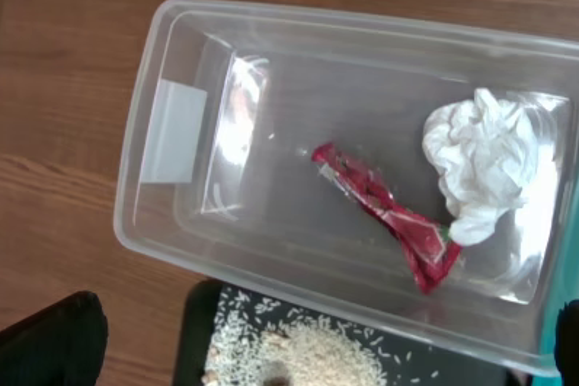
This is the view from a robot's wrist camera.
- Euclidean distance to the red wrapper near (429, 251) from fingertips (cm): 27.0
